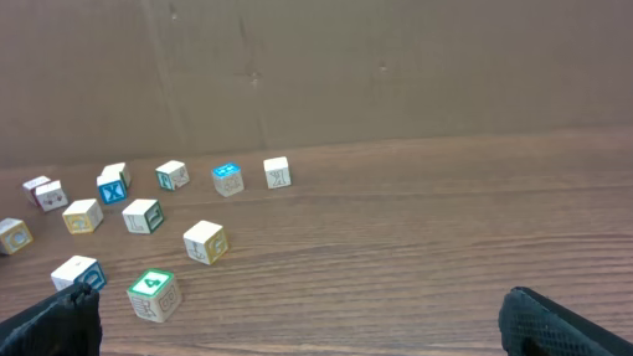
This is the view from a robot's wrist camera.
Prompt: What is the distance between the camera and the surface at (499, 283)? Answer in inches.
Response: 13.5 inches

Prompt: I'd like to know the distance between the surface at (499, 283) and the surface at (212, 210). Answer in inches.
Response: 12.9 inches

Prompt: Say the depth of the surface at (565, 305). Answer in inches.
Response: 12.4 inches

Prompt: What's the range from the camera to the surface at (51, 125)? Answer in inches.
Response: 26.9 inches

